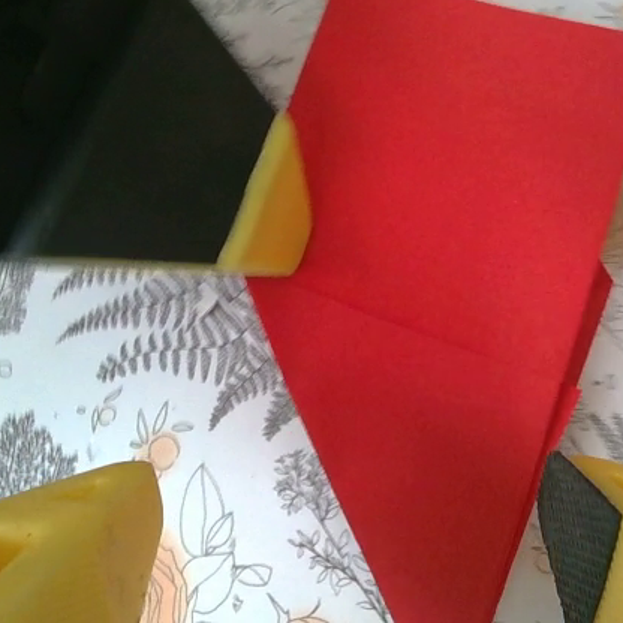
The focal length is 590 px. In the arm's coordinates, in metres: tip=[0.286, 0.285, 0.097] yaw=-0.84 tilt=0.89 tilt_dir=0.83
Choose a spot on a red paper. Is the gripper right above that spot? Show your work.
Red paper: pixel (465, 125)
Spot straight below the gripper: (385, 507)
Offset right in the image ~ 0.029 m
Offset up in the image ~ 0.098 m
Image right, in the arm's axes = (cos(yaw), sin(yaw)) = (cos(-0.84), sin(-0.84)) = (0.667, -0.745)
Image up, in the arm's axes = (-sin(yaw), cos(yaw)) = (0.745, 0.667)
Move = offset right * image right + offset up * image up = 0.029 * (0.667, -0.745) + 0.098 * (0.745, 0.667) = (0.092, 0.044) m
Target = tip + move = (0.286, 0.285) + (0.092, 0.044) = (0.378, 0.329) m
Length of the move = sqrt(0.092**2 + 0.044**2) = 0.102 m
Lined up (within 0.02 m)? 0.102 >= 0.02, so no
